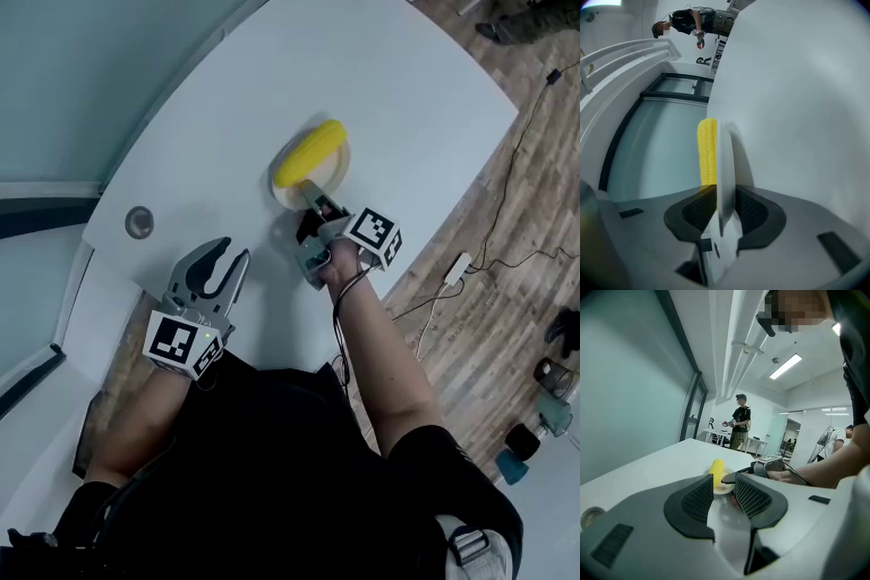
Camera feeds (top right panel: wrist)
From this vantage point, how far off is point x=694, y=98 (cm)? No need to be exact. Approx. 105cm
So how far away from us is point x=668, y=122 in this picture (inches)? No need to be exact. Approx. 33in
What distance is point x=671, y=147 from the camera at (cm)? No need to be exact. Approx. 74cm
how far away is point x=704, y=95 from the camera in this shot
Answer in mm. Approx. 1284mm
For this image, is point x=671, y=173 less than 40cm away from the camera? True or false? False
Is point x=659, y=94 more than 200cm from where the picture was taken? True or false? False
